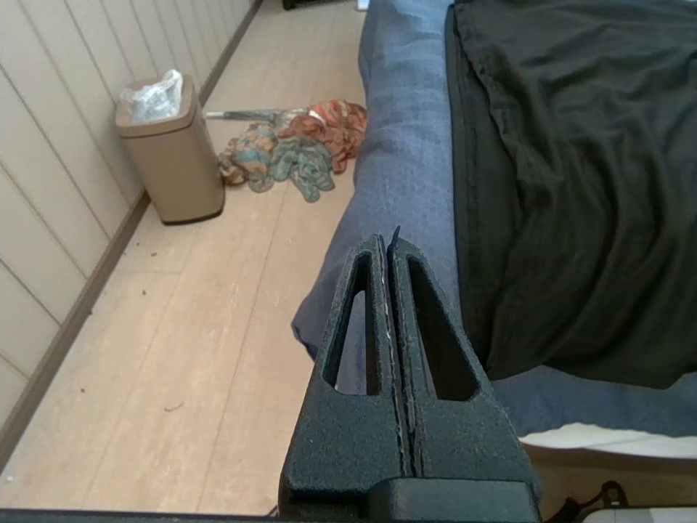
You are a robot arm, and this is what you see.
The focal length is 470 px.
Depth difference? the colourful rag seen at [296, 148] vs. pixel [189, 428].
roughly 503 millimeters
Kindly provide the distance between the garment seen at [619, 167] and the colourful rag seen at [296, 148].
roughly 1164 millimeters
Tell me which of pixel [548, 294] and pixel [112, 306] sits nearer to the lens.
pixel [548, 294]
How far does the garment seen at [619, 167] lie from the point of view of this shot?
roughly 365 millimeters
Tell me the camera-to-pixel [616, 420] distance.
roughly 442 millimeters
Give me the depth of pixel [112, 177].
roughly 1224 millimeters
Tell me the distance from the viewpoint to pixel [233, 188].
roughly 1400 millimeters
